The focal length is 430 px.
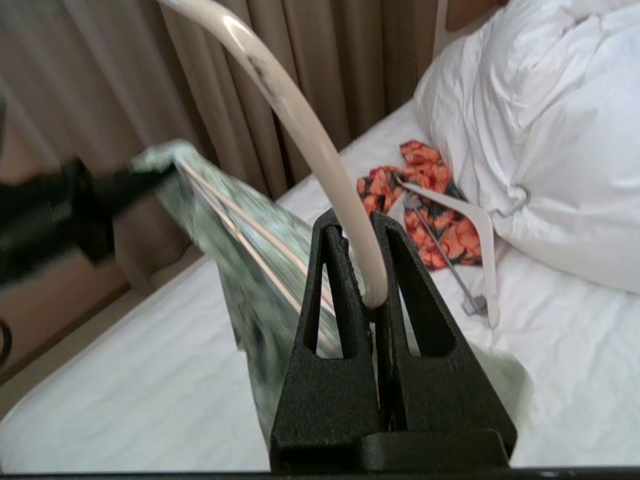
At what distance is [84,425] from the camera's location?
0.868m

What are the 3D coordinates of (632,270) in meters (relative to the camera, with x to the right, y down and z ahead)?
(0.607, 0.059, 0.812)

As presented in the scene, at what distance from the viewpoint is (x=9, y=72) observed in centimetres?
130.2

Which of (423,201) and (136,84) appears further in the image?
(136,84)

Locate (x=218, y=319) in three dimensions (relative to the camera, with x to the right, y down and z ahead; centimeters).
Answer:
(-23.3, 18.3, 98.4)

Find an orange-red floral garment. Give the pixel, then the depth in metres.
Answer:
[427,207], 1.073 metres

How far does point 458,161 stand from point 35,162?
4.563 ft

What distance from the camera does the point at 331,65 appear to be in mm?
1897

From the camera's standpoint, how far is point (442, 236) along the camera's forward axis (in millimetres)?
1011

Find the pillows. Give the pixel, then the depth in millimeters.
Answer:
[599, 134], 791 millimeters

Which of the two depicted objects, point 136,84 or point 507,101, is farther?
point 136,84

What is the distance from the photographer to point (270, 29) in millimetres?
1641

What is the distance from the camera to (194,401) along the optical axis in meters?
0.863

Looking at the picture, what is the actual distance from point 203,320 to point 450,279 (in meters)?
0.574

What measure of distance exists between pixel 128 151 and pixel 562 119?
4.981 feet

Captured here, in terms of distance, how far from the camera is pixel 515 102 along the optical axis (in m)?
0.897

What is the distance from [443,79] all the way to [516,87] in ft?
1.127

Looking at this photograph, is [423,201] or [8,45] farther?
[8,45]

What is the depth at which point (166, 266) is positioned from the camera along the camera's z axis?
6.751ft
